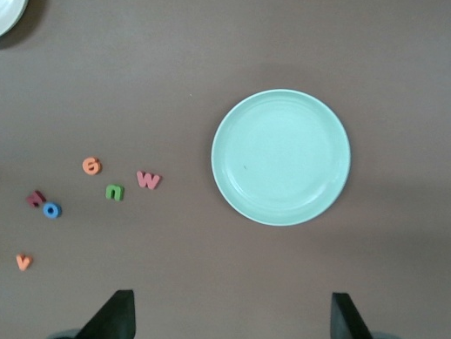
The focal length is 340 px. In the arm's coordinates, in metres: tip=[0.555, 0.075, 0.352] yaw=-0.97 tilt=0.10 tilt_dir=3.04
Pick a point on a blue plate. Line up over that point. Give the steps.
Blue plate: pixel (282, 153)
Spot straight below the gripper: (264, 171)
Error right in the picture ≈ 0.027 m
Error up in the picture ≈ 0.027 m
Picture right, in the arm's axes = (cos(yaw), sin(yaw)) = (cos(-0.97), sin(-0.97)) = (0.565, -0.825)
Picture up, in the arm's axes = (-sin(yaw), cos(yaw)) = (0.825, 0.565)
Move = error right × picture right + error up × picture up = 0.027 × (0.565, -0.825) + 0.027 × (0.825, 0.565) = (0.038, -0.007) m
Goal = tip + move = (0.555, 0.075) + (0.038, -0.007) = (0.593, 0.068) m
Distance to move = √(0.038² + (-0.007)²) = 0.039 m
Lined up before the move (within 0.02 m)? 0.039 ≥ 0.02, so no
